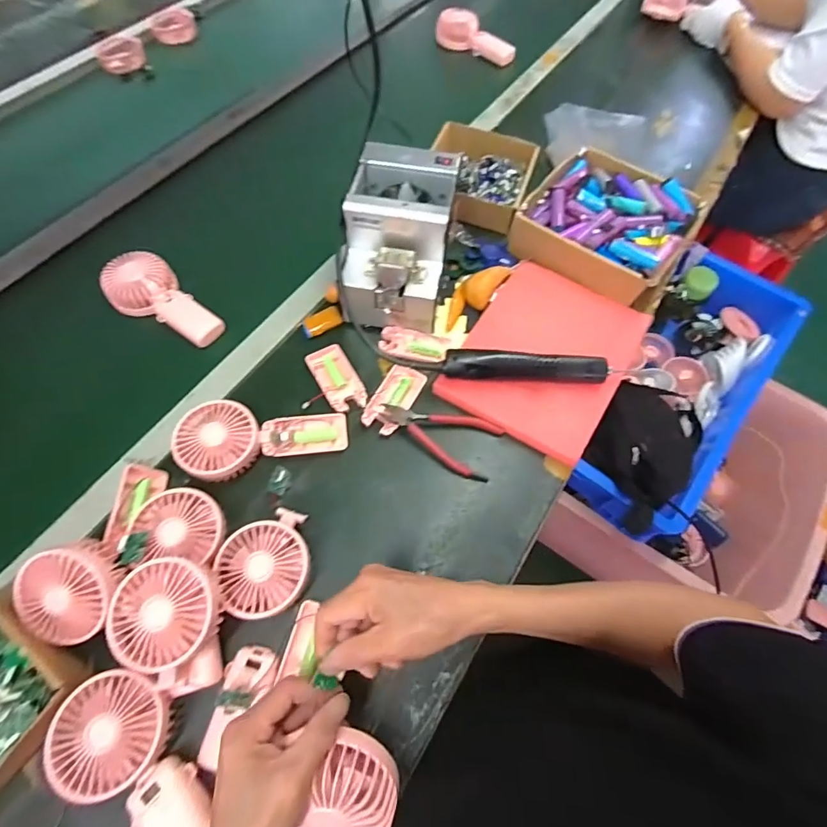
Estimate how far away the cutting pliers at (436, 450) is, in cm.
53.9
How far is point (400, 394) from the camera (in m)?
0.551
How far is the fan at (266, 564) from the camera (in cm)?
44.7
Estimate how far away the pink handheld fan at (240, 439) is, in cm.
52.1
